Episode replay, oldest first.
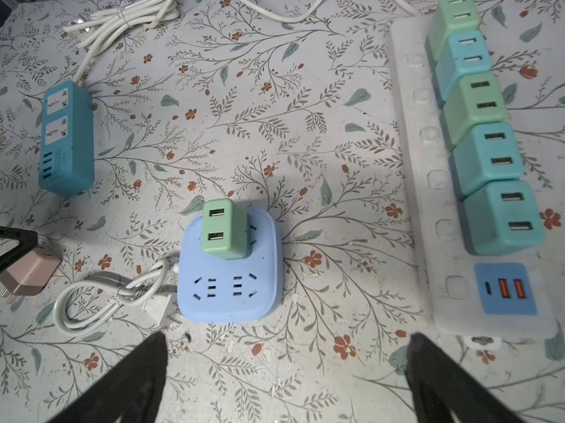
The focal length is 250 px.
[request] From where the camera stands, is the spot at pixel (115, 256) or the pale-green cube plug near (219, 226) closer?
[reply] the pale-green cube plug near (219, 226)
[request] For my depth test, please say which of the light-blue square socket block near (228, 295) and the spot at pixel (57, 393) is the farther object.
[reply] the spot at pixel (57, 393)
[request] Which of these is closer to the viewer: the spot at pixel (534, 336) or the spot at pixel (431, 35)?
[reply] the spot at pixel (534, 336)
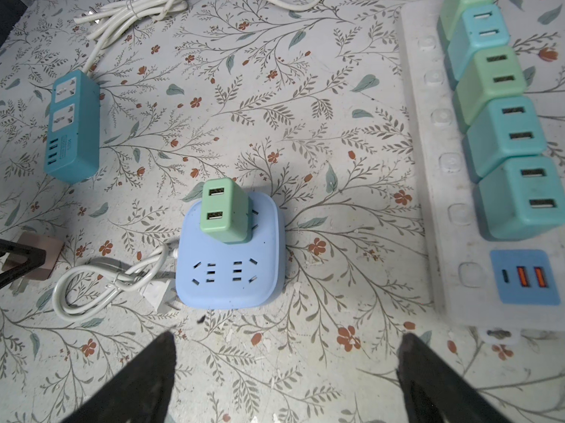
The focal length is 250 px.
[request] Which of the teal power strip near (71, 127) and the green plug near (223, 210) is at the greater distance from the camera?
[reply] the teal power strip
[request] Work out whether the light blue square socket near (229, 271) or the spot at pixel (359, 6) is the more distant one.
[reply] the spot at pixel (359, 6)
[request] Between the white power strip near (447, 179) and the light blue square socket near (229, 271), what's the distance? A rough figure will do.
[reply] approx. 8 inches
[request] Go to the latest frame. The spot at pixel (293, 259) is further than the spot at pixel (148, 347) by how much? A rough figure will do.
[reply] approx. 6 inches
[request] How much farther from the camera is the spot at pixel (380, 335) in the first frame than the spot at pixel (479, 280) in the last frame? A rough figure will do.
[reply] 2 inches
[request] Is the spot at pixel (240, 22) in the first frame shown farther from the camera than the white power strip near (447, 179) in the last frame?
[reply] yes
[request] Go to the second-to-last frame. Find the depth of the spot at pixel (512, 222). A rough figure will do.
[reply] approx. 6 inches
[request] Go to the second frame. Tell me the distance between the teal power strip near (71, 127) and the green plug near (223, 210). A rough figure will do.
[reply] approx. 11 inches
